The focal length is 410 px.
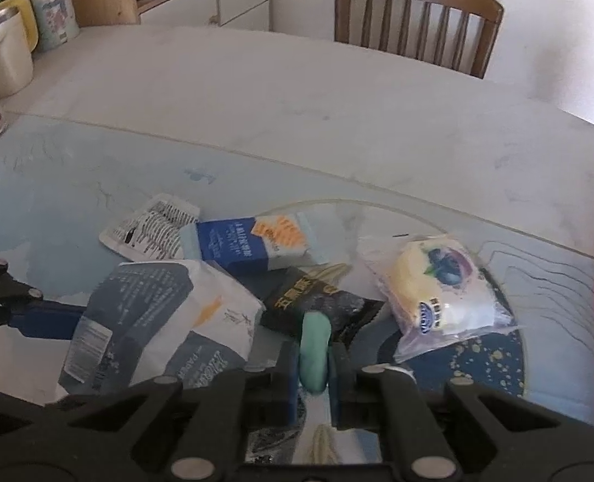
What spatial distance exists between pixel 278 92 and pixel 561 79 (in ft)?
3.202

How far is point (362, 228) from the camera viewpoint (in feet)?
1.036

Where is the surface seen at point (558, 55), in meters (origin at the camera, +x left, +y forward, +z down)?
(-0.733, 0.899, -0.539)

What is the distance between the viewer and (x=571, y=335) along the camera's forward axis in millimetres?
248

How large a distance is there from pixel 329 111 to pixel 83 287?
303mm

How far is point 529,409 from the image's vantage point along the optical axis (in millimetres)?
68

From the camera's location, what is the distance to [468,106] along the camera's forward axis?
0.448 metres

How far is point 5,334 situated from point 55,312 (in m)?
0.133

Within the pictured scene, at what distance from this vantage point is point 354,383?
0.100 meters

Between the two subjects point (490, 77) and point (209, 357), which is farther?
point (490, 77)

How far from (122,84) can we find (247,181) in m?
0.284

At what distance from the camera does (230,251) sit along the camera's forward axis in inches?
10.53

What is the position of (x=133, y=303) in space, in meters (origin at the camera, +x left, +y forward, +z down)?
(0.081, 0.188, 0.030)

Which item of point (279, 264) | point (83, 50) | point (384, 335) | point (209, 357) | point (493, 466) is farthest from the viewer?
point (83, 50)

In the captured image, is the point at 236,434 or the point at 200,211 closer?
the point at 236,434

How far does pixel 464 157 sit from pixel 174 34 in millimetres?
502

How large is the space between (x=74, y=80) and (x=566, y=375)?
2.235 ft

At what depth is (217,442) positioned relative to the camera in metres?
0.063

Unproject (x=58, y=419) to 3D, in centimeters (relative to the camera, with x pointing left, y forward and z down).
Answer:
(4.6, 6.3, 3.3)

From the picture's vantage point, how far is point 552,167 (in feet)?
1.243

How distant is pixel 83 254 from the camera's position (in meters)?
0.296

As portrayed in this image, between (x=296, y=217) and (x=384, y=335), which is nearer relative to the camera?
(x=384, y=335)

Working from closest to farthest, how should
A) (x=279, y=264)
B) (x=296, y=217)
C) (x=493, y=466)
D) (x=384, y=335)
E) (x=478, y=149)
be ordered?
(x=493, y=466) → (x=384, y=335) → (x=279, y=264) → (x=296, y=217) → (x=478, y=149)
